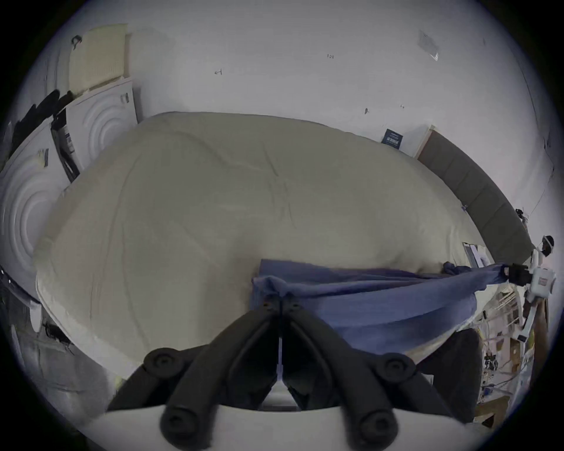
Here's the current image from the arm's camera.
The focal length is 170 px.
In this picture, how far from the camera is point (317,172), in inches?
18.1 inches
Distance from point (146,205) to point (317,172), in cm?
45.0 centimetres
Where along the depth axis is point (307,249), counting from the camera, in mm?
289 millimetres
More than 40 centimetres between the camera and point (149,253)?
no
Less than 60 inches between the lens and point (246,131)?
yes
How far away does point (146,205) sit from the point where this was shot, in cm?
28.5 centimetres
